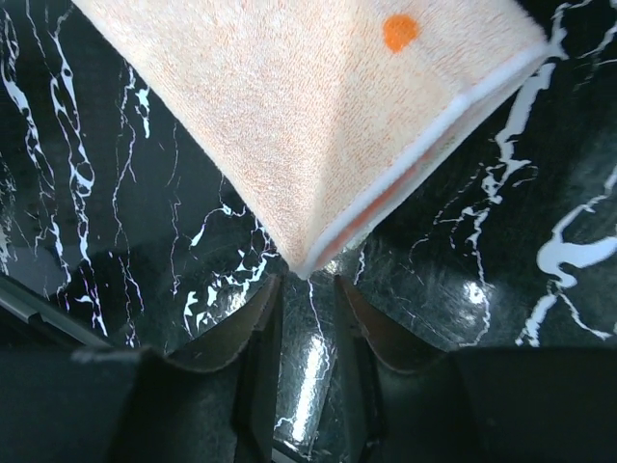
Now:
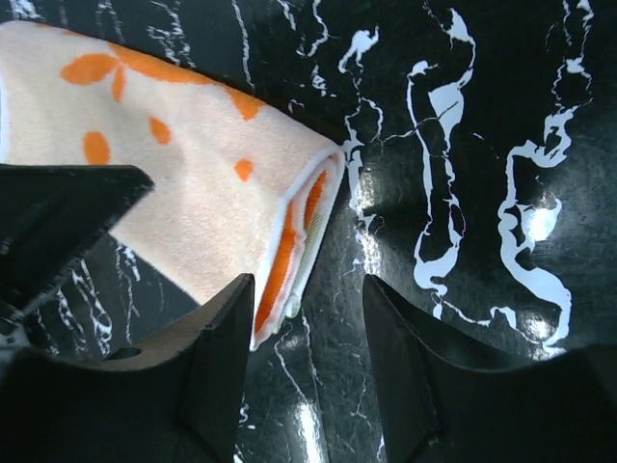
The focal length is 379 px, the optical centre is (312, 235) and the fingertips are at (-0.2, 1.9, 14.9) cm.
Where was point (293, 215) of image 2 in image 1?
[455, 126]
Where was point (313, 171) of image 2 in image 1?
[518, 71]
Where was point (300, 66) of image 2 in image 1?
out of view
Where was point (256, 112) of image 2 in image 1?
out of view
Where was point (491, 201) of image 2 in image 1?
out of view
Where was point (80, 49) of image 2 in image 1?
out of view
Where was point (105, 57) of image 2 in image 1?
out of view
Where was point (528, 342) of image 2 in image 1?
out of view
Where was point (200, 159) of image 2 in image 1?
out of view
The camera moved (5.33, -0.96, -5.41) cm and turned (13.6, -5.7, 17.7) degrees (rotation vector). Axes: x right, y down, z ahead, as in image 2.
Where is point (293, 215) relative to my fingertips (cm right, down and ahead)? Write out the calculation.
Same point in image 1: (455, 126)
Lens distortion: small
Corrected for the turn = (455, 126) rotated by (-13.6, 5.7, -17.7) degrees = (464, 172)
Disparity in x = 464 − 293 = 171 px
Pixels from centre = 464 − 312 = 152 px
Depth = (focal length × move right − pixels from centre × move ahead) / disparity = (379 × 5.33 − 152 × (-5.41)) / 171 = (2020.07 − (-822.32)) / 171 = 2842.39 / 171 = 16.6 cm
Right of the camera = (x − centre x) × depth / focal length = (293 − 312) × 16.6 / 379 = -0.8 cm
Down from the camera = (y − centre y) × depth / focal length = (215 − 235) × 16.6 / 379 = -0.9 cm
From the fingertips = (right, down, depth) − fingertips = (-0.8, -0.9, 16.6) − (-0.2, 1.9, 14.9) = (-0.6, -2.8, 1.7) cm
Is that point where the fingertips would close? no
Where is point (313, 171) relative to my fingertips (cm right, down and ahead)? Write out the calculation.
Same point in image 1: (518, 71)
Lens distortion: small
Corrected for the turn = (518, 71) rotated by (-13.6, 5.7, -17.7) degrees = (503, 106)
Disparity in x = 503 − 313 = 190 px
Pixels from centre = 503 − 312 = 191 px
Depth = (focal length × move right − pixels from centre × move ahead) / disparity = (379 × 5.33 − 191 × (-5.41)) / 190 = (2020.07 − (-1033.31)) / 190 = 3053.38 / 190 = 16.1 cm
Right of the camera = (x − centre x) × depth / focal length = (313 − 312) × 16.1 / 379 = 0.0 cm
Down from the camera = (y − centre y) × depth / focal length = (171 − 235) × 16.1 / 379 = -2.7 cm
From the fingertips = (right, down, depth) − fingertips = (0.0, -2.7, 16.1) − (-0.2, 1.9, 14.9) = (0.2, -4.6, 1.2) cm
Is that point where the fingertips would close? no
